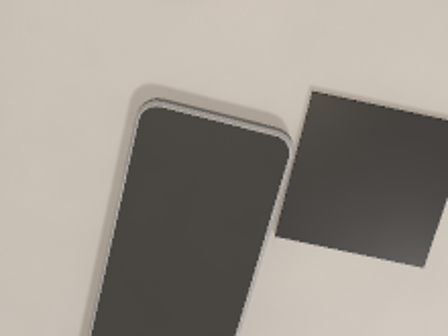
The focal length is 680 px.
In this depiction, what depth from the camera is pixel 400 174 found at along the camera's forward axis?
30.3 cm

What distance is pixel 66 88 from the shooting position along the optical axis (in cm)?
29.8

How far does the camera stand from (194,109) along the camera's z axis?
293 mm

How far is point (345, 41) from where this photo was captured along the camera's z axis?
28.6 centimetres

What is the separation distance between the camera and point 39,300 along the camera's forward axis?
33.7cm

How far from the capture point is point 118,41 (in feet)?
0.950

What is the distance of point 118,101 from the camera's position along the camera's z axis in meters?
0.299

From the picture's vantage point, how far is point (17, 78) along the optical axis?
0.297 meters
